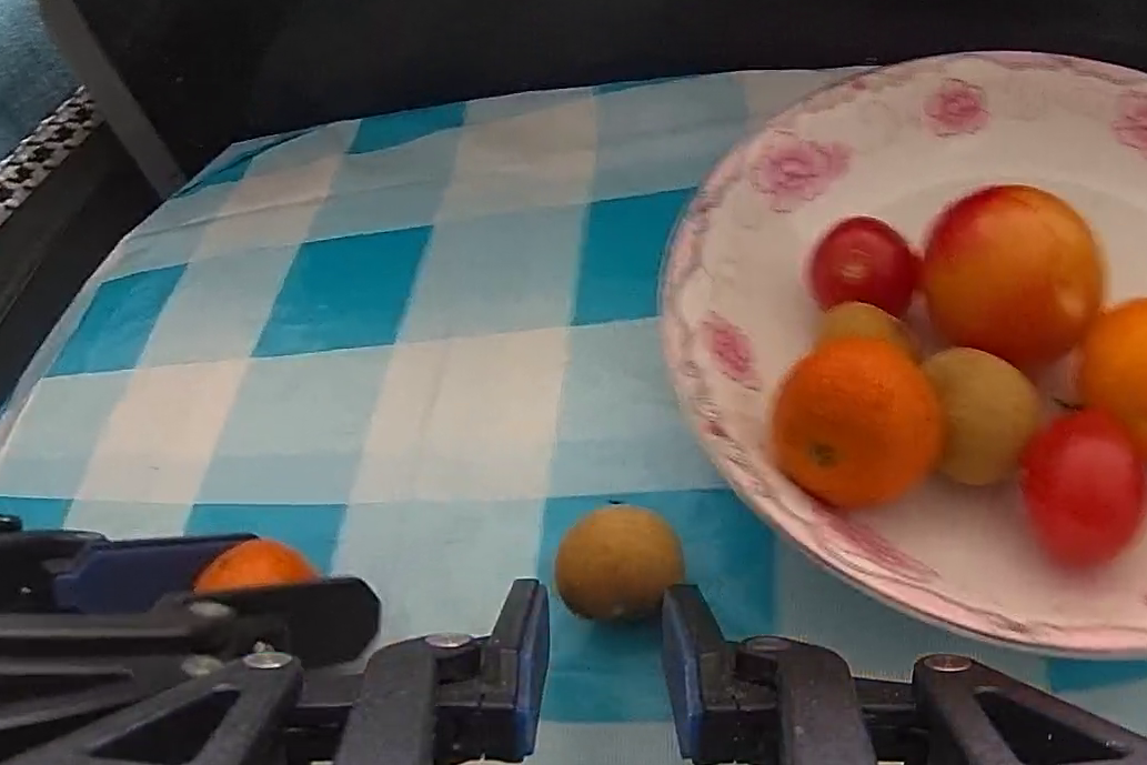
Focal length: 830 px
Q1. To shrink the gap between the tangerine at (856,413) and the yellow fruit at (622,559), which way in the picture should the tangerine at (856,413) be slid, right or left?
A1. left

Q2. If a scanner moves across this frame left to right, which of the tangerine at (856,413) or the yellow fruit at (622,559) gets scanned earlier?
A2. the yellow fruit

